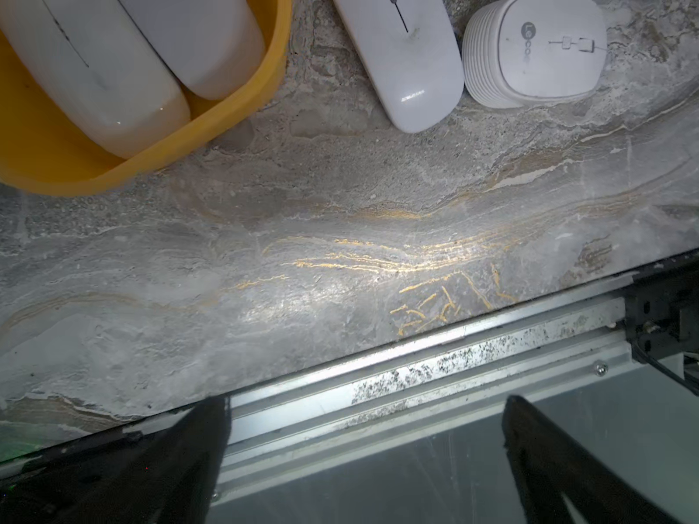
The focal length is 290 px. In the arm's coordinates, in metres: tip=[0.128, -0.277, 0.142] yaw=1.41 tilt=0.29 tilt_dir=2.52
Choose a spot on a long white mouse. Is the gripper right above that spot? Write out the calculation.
Long white mouse: pixel (402, 31)
Going straight down, the gripper lands at: (344, 281)
Offset right in the picture ≈ 0.036 m
Offset up in the picture ≈ 0.151 m
Picture right, in the arm's axes = (cos(yaw), sin(yaw)) = (cos(1.41), sin(1.41)) = (0.160, 0.987)
Picture up, in the arm's axes = (-sin(yaw), cos(yaw)) = (-0.987, 0.160)
Move = offset right · picture right + offset up · picture up = 0.036 · (0.160, 0.987) + 0.151 · (-0.987, 0.160) = (-0.143, 0.060) m
Goal = tip + move = (0.128, -0.277) + (-0.143, 0.060) = (-0.015, -0.217) m
Distance to move = √((-0.143)² + 0.060²) = 0.155 m
Lined up (within 0.02 m)? 0.155 ≥ 0.02, so no
